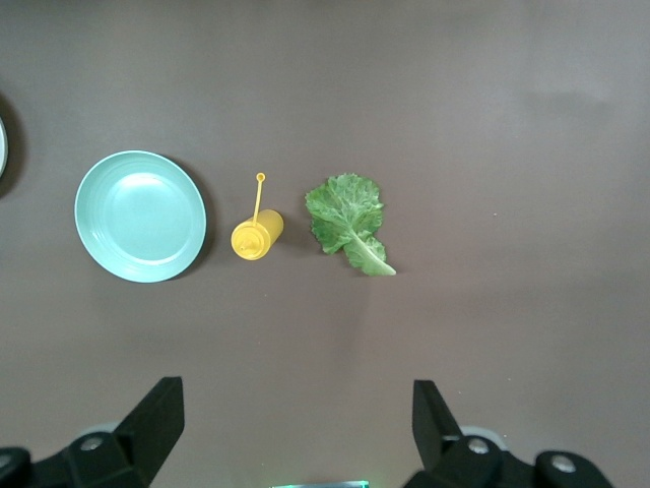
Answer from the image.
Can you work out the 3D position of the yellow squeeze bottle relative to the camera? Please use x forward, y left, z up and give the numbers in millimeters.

(462, 83, 13)

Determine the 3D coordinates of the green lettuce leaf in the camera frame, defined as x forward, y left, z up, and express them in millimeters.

(589, -24, 59)

